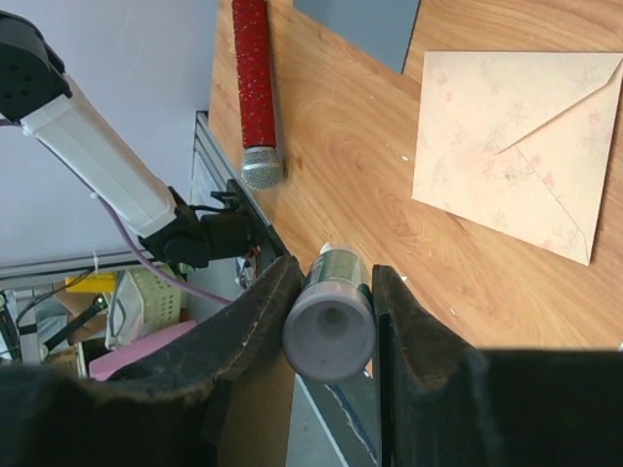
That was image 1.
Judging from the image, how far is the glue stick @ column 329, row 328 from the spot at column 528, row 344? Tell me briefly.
They're about 10.1 in apart.
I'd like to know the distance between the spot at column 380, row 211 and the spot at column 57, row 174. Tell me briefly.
26.4 in
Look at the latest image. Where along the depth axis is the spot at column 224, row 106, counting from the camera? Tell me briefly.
About 32.3 in from the camera.
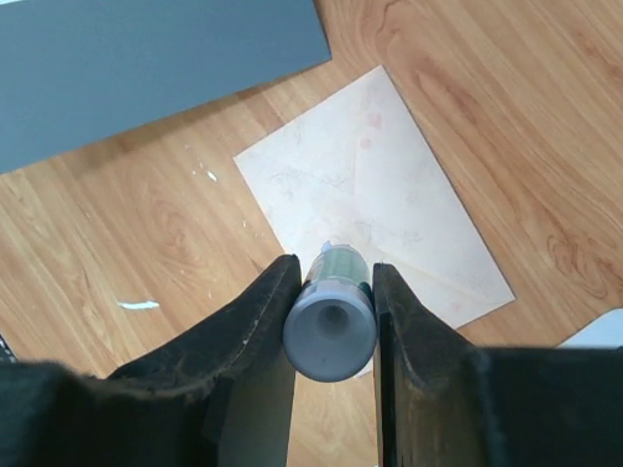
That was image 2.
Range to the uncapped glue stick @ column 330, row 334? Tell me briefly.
Roughly 4.4 in from the viewpoint.
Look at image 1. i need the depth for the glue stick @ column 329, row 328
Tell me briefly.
That's 4.4 in.
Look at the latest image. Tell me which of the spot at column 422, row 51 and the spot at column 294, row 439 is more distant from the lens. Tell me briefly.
I'd go with the spot at column 294, row 439.
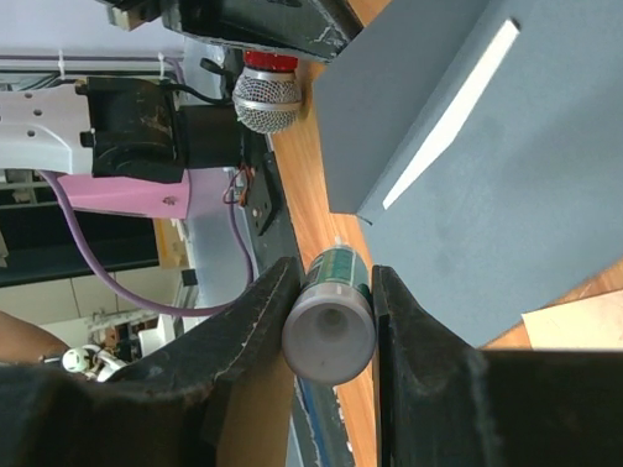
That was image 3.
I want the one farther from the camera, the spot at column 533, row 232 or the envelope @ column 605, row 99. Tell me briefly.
the spot at column 533, row 232
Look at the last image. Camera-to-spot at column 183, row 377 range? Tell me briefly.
Its depth is about 2.9 in.
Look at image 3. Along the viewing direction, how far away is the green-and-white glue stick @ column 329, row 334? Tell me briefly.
It's roughly 4.4 in from the lens.
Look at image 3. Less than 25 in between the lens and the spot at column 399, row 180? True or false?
true
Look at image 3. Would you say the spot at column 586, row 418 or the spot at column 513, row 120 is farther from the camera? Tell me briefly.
The spot at column 513, row 120, by depth.
